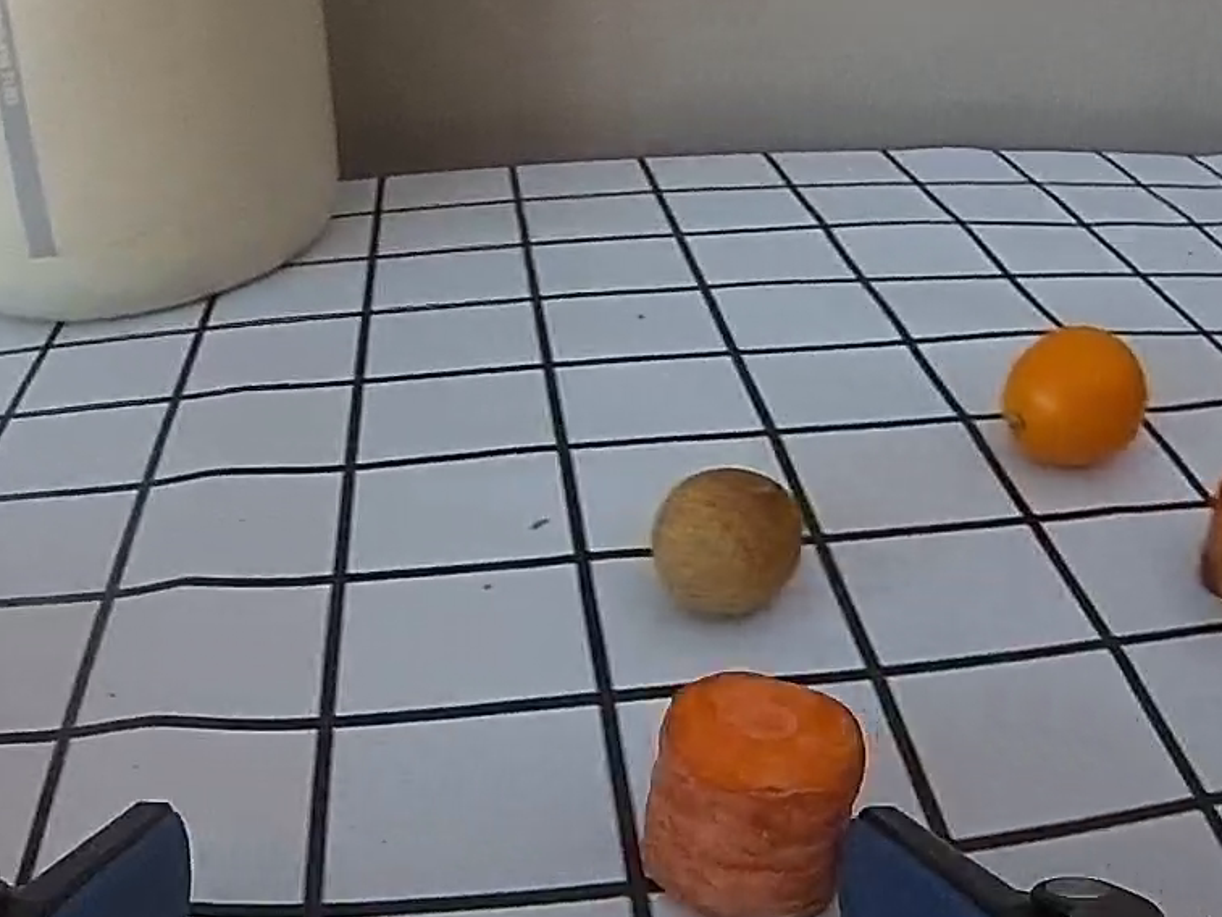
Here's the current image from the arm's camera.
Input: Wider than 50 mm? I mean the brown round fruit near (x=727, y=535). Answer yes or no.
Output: No.
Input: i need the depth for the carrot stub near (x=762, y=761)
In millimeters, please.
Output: The z-distance from the camera to the carrot stub near (x=762, y=761) is 140 mm.
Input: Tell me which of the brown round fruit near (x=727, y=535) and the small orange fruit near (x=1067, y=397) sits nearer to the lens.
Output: Of the brown round fruit near (x=727, y=535) and the small orange fruit near (x=1067, y=397), the shallower in depth is the brown round fruit.
